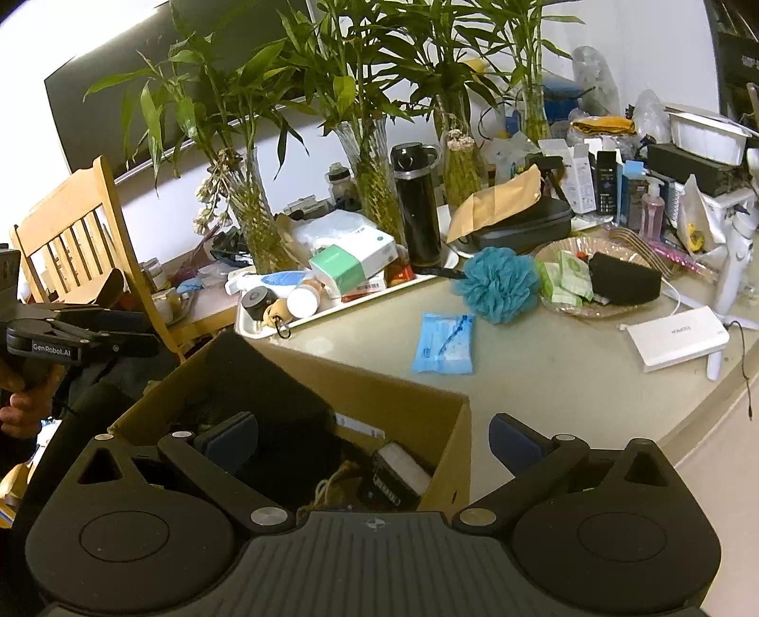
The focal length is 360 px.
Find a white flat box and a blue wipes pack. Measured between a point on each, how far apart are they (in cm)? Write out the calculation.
White flat box: pixel (674, 340), depth ≈ 35.3 cm
Blue wipes pack: pixel (444, 343), depth ≈ 48.5 cm
Difference across the image ≈ 30.8 cm
Depth difference = 48.5 - 35.3 = 13.2 cm
Total distance = sqrt(difference across the image^2 + depth difference^2) = sqrt(30.8^2 + 13.2^2) = 33.5 cm
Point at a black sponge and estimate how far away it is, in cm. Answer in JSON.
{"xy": [624, 280], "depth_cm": 43.5}
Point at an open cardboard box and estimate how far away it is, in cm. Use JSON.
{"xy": [404, 403], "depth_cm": 24.6}
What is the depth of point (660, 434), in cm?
30.0
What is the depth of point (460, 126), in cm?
57.9
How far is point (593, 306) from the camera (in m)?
0.475
